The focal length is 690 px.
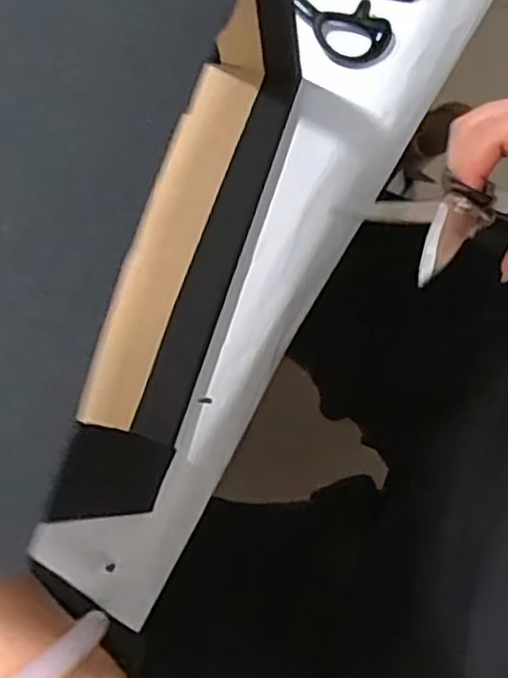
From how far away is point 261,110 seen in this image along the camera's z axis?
461 mm

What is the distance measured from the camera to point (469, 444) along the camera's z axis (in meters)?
0.52

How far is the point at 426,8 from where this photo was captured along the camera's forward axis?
0.47 m

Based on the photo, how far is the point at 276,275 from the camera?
45.5 cm

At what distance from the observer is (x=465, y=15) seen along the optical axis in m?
0.48

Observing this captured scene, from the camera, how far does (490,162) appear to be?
0.35 metres

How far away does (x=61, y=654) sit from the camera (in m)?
0.33

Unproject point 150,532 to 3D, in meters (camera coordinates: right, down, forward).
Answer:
(-0.056, 0.110, 0.426)

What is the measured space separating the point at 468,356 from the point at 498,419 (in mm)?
53

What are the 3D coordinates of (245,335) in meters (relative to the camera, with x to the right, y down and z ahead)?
(-0.002, -0.005, 0.446)

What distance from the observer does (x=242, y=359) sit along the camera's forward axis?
442mm

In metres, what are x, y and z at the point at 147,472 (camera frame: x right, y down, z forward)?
(-0.057, 0.075, 0.420)

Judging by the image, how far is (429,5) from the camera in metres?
0.47
